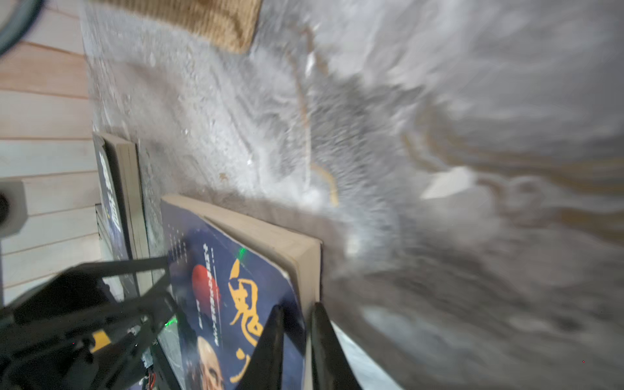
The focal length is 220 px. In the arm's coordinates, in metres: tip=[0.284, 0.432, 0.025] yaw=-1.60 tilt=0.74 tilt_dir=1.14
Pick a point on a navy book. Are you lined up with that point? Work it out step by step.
Navy book: pixel (228, 285)
Where the gripper would land if it went straight down: (302, 317)
Error right in the picture: about -0.042 m
Error up in the picture: about 0.001 m
Picture right, in the arm's axes = (cos(yaw), sin(yaw)) = (cos(-1.60), sin(-1.60)) = (-0.029, -1.000)
Picture up, in the arm's axes = (-sin(yaw), cos(yaw)) = (1.000, -0.029)
Move = error right * picture right + error up * picture up = -0.042 * (-0.029, -1.000) + 0.001 * (1.000, -0.029) = (0.002, 0.042) m
New position = tip + move = (0.284, 0.432) + (0.002, 0.042) = (0.286, 0.474) m
Distance to move = sqrt(0.002^2 + 0.042^2) = 0.042 m
Lined up (within 0.02 m)? 0.042 >= 0.02, so no
